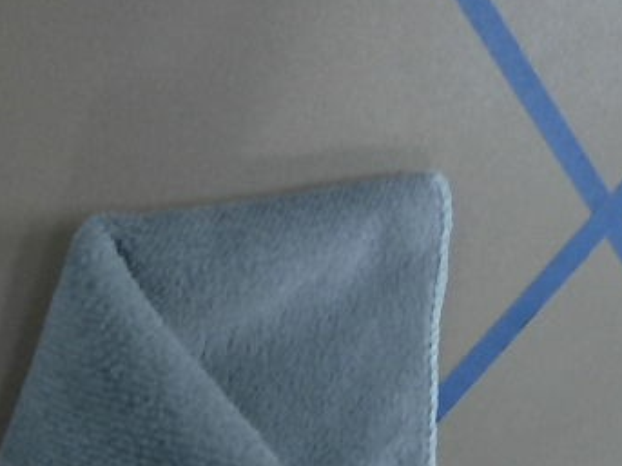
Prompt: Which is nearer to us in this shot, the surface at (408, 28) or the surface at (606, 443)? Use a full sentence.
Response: The nearer to the camera, of the surface at (408, 28) and the surface at (606, 443), is the surface at (408, 28).

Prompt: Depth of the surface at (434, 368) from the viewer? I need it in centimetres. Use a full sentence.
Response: The depth at the surface at (434, 368) is 27.2cm.

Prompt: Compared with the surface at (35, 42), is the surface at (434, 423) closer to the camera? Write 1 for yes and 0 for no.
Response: 0

